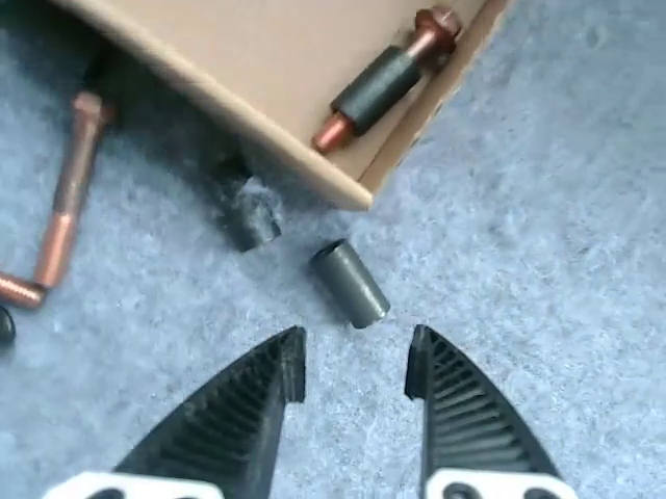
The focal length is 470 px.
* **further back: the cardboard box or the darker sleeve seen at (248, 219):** The darker sleeve.
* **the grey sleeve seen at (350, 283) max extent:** 36 millimetres.
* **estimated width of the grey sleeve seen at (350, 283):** 18 millimetres.
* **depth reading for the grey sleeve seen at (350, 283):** 185 millimetres.
